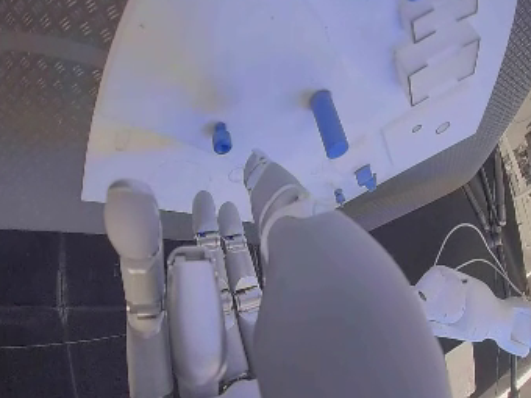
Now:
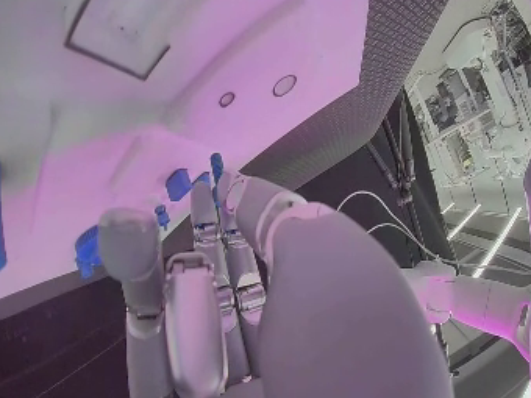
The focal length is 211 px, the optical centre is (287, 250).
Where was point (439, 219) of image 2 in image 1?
[522, 278]
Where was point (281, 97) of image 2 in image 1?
[438, 135]
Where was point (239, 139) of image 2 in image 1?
[403, 156]
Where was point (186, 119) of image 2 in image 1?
[393, 132]
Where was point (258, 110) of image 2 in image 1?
[423, 139]
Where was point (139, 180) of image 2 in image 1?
[345, 162]
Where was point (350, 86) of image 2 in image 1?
[471, 134]
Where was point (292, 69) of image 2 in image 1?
[450, 117]
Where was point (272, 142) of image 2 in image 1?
[413, 166]
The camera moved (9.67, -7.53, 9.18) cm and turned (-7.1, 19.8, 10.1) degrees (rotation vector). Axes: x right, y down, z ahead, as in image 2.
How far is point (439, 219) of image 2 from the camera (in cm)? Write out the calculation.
Match in image 1: (522, 278)
Lens distortion: too large to triangulate
Estimated depth ≈ 124.1 cm
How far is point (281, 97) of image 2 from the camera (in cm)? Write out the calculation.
Match in image 1: (438, 135)
Lens distortion: too large to triangulate
Estimated depth ≈ 17.3 cm
